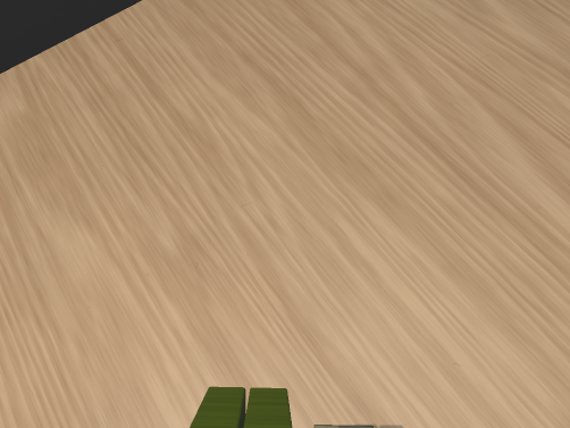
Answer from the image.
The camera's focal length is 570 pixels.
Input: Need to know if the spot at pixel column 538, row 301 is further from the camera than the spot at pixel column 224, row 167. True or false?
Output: False.
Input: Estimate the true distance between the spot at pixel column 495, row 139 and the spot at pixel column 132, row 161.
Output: 23.3 cm.
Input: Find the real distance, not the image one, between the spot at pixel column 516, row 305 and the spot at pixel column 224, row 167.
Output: 19.1 cm.
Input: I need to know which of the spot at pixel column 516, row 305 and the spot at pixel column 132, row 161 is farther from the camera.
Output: The spot at pixel column 132, row 161.
